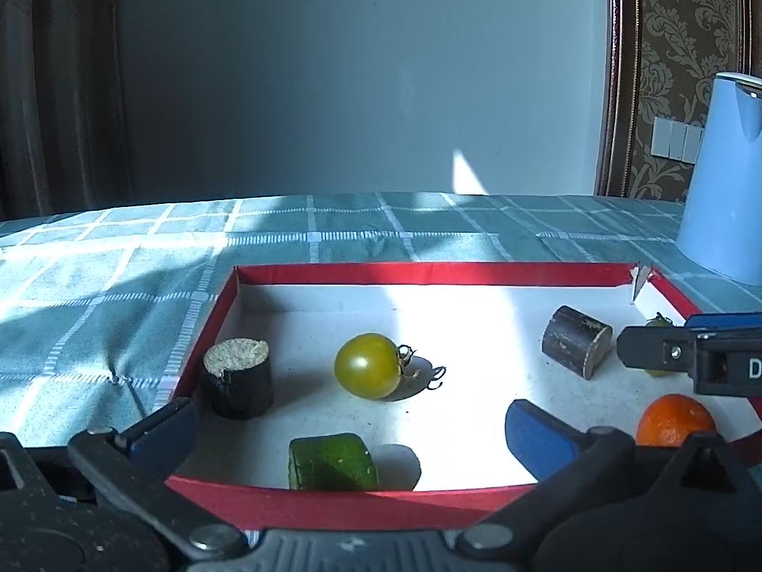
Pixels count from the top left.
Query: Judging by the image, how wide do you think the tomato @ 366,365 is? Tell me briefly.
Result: Maybe 0.033 m.
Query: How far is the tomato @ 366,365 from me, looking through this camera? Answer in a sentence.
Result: I'd say 0.227 m.
